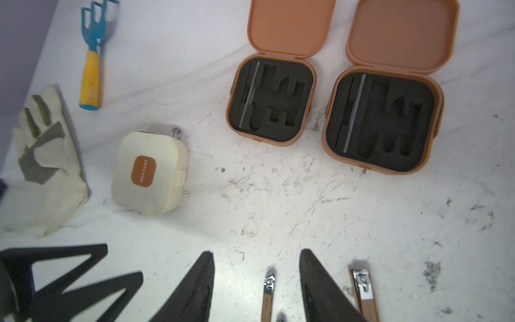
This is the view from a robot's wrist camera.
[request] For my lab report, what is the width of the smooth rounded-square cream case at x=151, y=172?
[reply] ~11.1 centimeters
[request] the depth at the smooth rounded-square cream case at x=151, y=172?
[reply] ~25.8 centimeters
